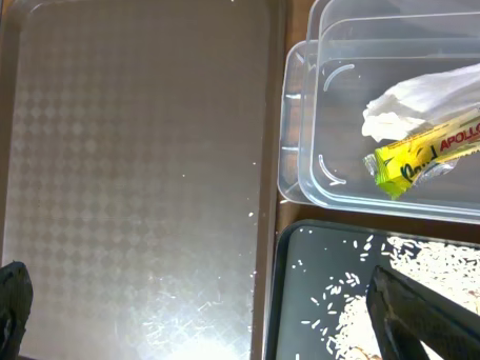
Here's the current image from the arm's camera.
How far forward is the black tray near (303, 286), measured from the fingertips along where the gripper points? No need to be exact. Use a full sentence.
Projected onto the approach axis, the distance from the fingertips to the black tray near (303, 286) comes to 15 centimetres.
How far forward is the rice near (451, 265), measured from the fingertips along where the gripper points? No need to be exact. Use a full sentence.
Projected onto the approach axis, the distance from the fingertips to the rice near (451, 265) comes to 14 centimetres.
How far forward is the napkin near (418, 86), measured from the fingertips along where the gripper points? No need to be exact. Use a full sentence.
Projected onto the approach axis, the distance from the fingertips to the napkin near (418, 86) comes to 19 centimetres.
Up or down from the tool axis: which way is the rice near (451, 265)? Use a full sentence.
In the gripper frame, pointing straight at the rice near (451, 265) requires the gripper to move down.
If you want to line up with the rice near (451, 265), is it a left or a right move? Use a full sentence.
With respect to the fingers, the rice near (451, 265) is located on the right.
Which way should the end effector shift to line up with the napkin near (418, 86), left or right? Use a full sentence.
Relative to the end effector, the napkin near (418, 86) falls on the right.
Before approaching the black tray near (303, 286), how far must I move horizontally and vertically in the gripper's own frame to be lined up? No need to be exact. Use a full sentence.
To line the gripper up with the black tray near (303, 286) in its own frame, it should move 9 centimetres to the right and 14 centimetres down.
